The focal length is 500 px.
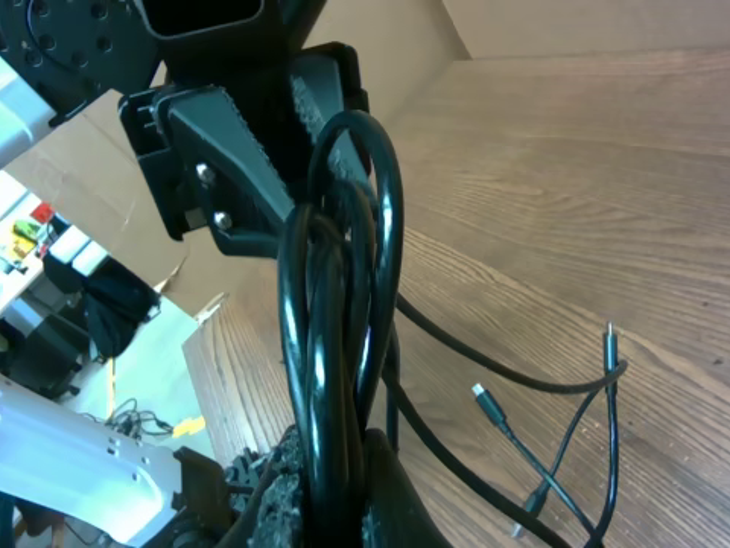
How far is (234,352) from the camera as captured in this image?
0.821 metres

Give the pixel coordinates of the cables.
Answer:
[324,289]

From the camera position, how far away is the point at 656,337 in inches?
16.63

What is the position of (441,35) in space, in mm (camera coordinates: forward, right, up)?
(1014, 157, 490)

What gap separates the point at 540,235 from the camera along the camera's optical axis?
1.890 ft

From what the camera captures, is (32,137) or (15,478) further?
(15,478)

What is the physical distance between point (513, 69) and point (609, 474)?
0.706 meters

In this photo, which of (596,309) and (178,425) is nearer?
(596,309)

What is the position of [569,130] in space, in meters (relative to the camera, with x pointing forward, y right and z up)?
(0.664, 0.273, 0.192)

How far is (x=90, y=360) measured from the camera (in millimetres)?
3580

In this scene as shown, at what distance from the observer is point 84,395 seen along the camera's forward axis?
3285 millimetres

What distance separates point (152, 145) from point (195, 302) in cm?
79.8

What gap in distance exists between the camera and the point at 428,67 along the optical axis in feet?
3.371

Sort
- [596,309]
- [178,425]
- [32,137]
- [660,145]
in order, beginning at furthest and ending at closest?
[178,425] > [660,145] > [596,309] > [32,137]

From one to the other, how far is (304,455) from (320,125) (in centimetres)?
13.0

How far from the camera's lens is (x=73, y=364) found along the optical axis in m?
3.539

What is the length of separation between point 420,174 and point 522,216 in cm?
25.4

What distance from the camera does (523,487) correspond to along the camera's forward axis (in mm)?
410
